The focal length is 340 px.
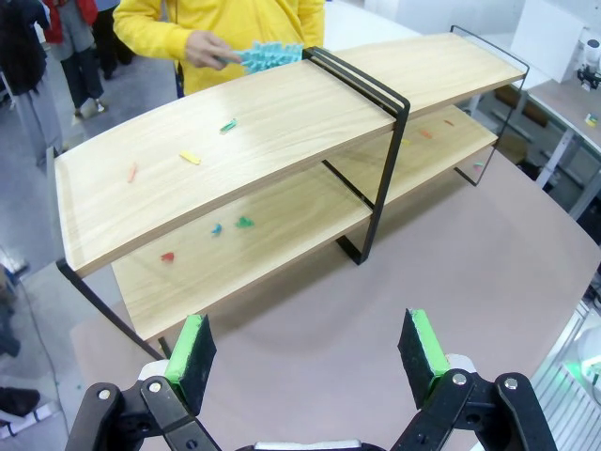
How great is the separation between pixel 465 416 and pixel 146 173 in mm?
351

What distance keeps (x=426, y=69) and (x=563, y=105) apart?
1.50 m

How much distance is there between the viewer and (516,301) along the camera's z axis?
0.61m

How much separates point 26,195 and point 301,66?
2466 mm

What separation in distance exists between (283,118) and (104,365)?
0.53m

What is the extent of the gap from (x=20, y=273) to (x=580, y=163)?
13.655 ft

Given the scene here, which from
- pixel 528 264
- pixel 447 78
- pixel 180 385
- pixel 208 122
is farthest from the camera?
pixel 528 264

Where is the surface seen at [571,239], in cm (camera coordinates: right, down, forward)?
(72.6, 2.3, 70.6)

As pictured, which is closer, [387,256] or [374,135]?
[374,135]

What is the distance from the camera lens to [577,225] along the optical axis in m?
0.73

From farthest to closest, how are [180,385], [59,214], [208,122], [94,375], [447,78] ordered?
[94,375] → [447,78] → [208,122] → [59,214] → [180,385]

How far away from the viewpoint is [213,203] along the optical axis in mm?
318

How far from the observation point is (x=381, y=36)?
1.41 metres

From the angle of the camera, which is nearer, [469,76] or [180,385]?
[180,385]

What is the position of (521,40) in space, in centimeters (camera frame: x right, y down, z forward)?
(136.6, -117.0, 154.7)

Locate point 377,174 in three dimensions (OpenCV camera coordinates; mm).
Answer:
(137, -100, 591)

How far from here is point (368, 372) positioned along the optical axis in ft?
1.77

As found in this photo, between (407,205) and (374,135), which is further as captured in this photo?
(407,205)

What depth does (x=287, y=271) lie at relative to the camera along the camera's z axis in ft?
2.15

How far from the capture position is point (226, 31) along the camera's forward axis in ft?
2.22

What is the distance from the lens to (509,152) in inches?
72.37

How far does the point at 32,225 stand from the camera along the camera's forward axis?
176.1cm

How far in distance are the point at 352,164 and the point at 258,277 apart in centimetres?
27.6
